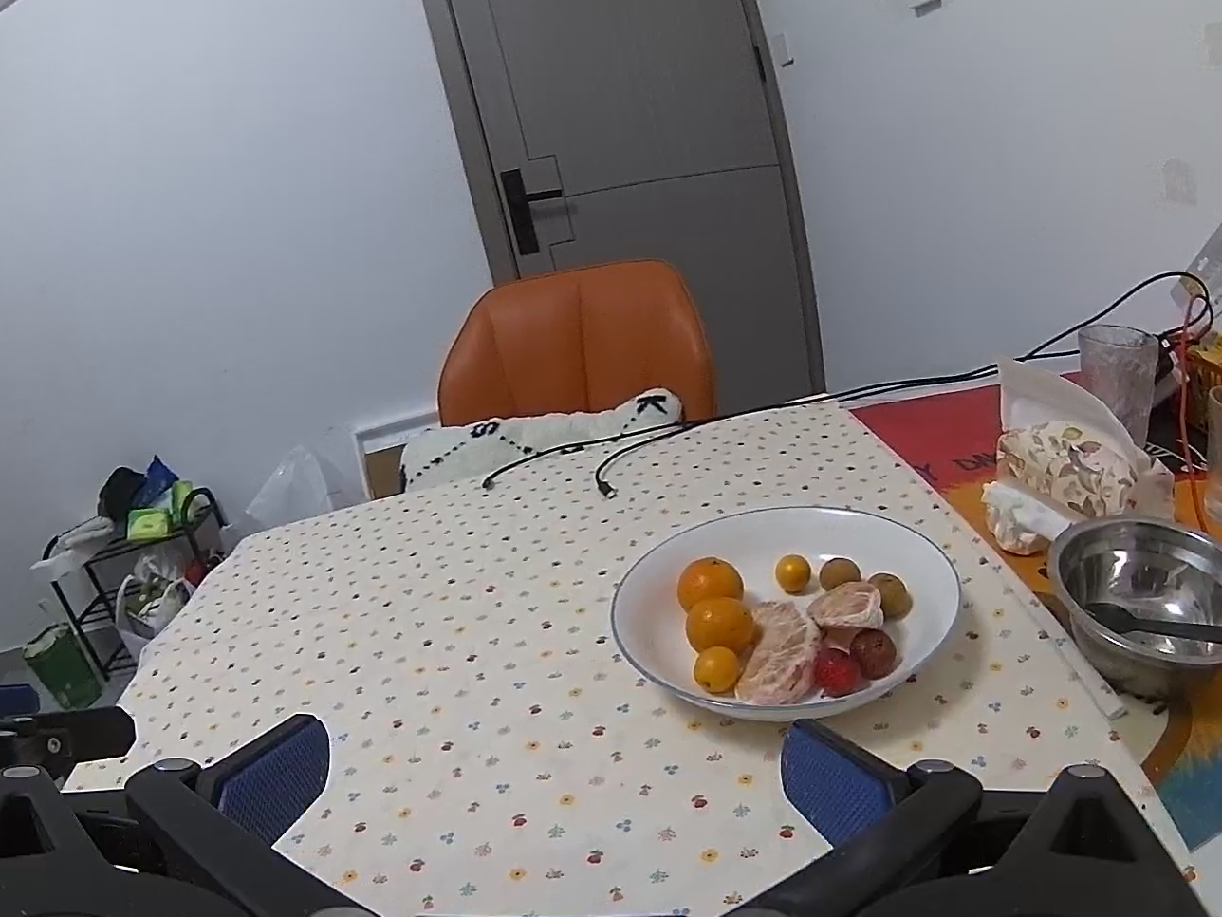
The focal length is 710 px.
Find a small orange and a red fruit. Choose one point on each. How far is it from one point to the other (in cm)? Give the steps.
Small orange: pixel (708, 578), depth ≈ 42.8 cm
Red fruit: pixel (840, 677), depth ≈ 34.3 cm
Gap across the image ≈ 7.3 cm
Depth gap = 42.8 - 34.3 = 8.5 cm
Distance = √(gap across the image² + depth gap²) = √(7.3² + 8.5²) = 11.2 cm
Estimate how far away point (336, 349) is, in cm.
189.2
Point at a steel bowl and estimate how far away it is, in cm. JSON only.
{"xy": [1160, 570], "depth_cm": 31.8}
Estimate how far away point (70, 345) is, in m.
1.798
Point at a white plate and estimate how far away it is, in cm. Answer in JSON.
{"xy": [749, 539], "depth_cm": 47.8}
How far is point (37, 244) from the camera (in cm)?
163.9
